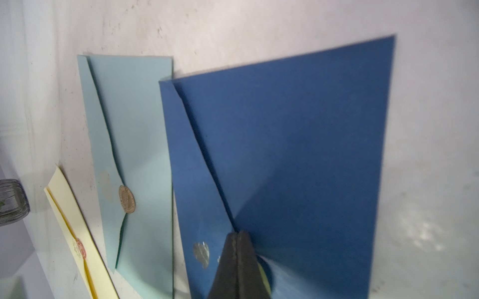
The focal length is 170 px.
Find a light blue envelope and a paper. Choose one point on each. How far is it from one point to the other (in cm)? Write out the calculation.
Light blue envelope: pixel (122, 97), depth: about 12.9 cm
Paper: pixel (287, 119), depth: about 7.4 cm
Difference across the image: about 11.3 cm
Depth difference = 12.9 - 7.4 = 5.5 cm
Straight-line distance = sqrt(difference across the image^2 + depth difference^2) = sqrt(11.3^2 + 5.5^2) = 12.6 cm
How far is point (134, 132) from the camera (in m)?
0.130
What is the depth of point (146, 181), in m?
0.136
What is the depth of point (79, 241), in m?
0.252
